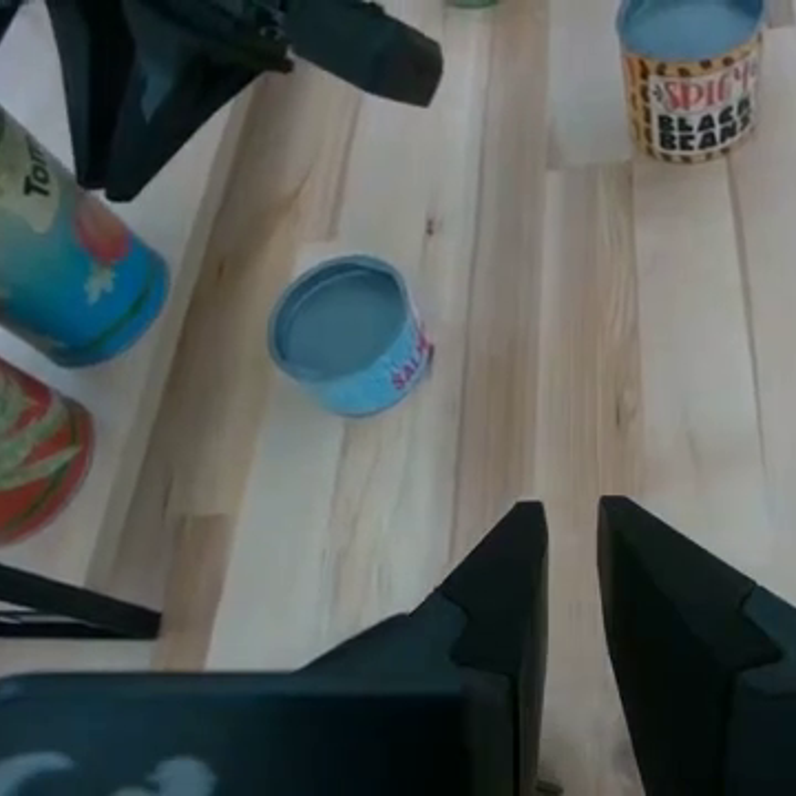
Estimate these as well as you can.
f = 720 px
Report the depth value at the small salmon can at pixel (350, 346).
12.3 inches

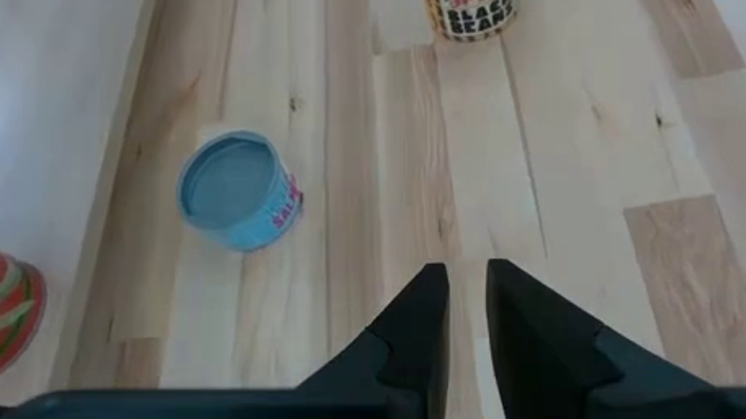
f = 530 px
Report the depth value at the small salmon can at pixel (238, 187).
12.4 inches

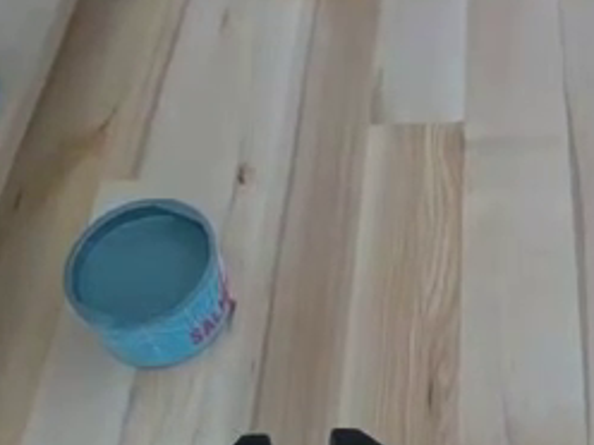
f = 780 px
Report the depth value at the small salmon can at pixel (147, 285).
12.7 inches

